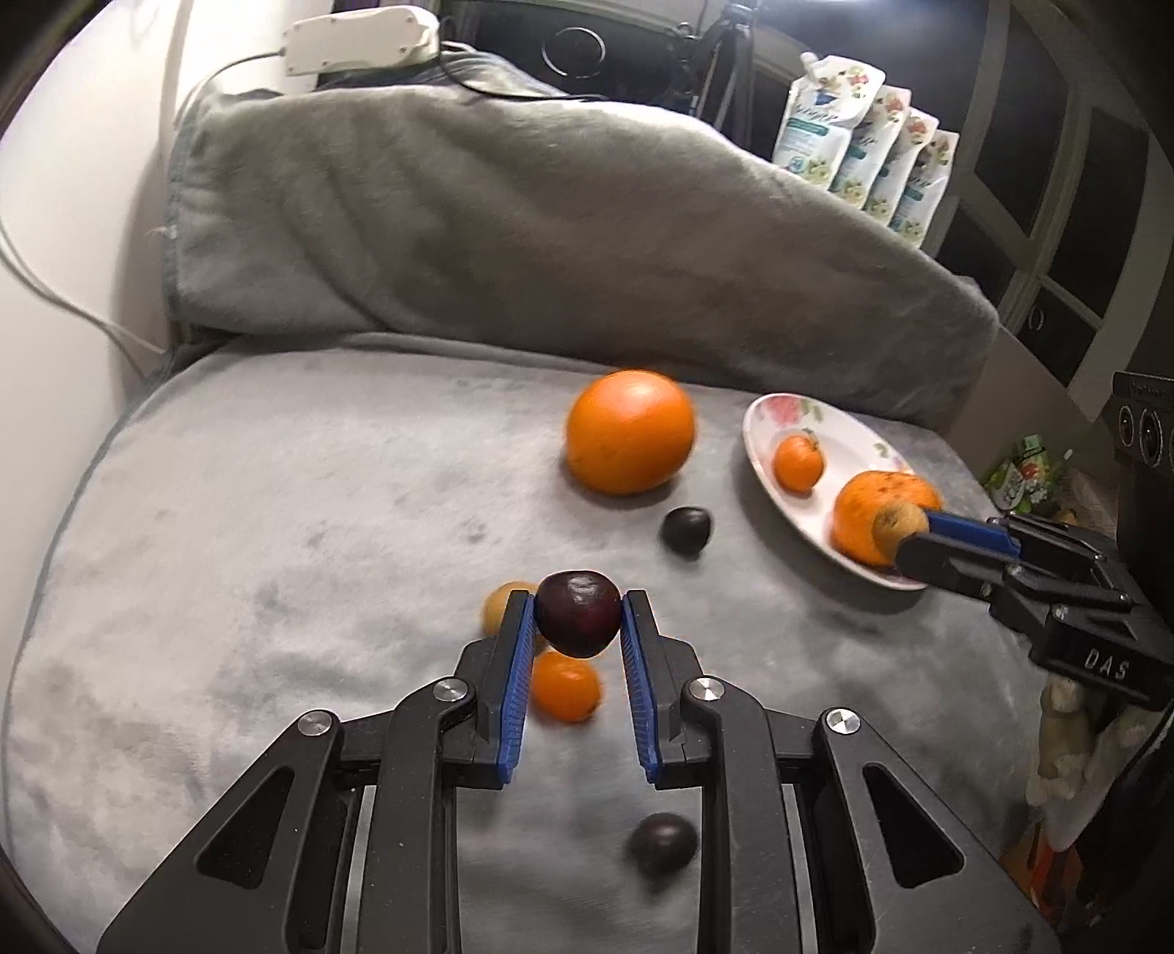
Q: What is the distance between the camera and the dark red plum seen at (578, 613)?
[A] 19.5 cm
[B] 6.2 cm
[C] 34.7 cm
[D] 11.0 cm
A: [D] 11.0 cm
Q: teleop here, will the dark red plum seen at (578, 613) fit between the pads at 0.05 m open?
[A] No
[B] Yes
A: [B] Yes
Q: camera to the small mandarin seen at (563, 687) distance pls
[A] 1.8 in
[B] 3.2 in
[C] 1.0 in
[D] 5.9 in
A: [D] 5.9 in
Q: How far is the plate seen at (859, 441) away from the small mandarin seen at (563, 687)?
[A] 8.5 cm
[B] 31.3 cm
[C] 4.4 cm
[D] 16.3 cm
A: [B] 31.3 cm
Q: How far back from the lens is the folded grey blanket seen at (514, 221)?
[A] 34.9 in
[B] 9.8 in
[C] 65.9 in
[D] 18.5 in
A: [B] 9.8 in
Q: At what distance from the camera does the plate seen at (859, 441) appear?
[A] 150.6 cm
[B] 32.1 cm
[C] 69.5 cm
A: [B] 32.1 cm
